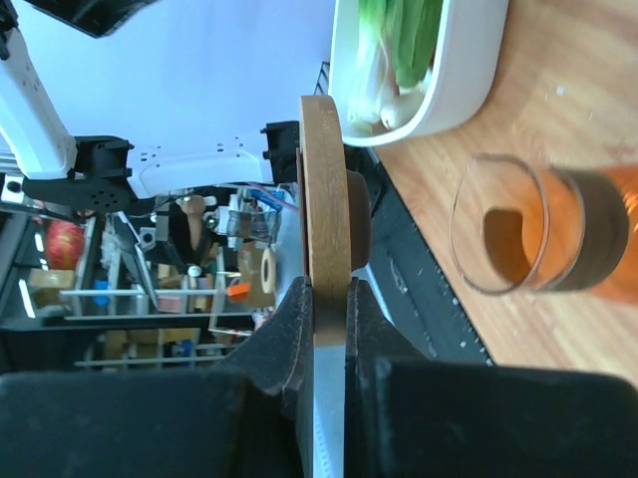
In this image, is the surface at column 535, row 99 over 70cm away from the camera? No
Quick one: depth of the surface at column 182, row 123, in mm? The camera is 899mm from the surface at column 182, row 123.
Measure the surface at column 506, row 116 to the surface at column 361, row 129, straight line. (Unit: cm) I get 21.2cm.
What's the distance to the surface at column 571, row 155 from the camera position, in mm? I'd estimate 317mm.
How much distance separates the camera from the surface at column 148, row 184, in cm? Approximately 59.8cm.
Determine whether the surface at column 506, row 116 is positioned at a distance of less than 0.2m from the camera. No
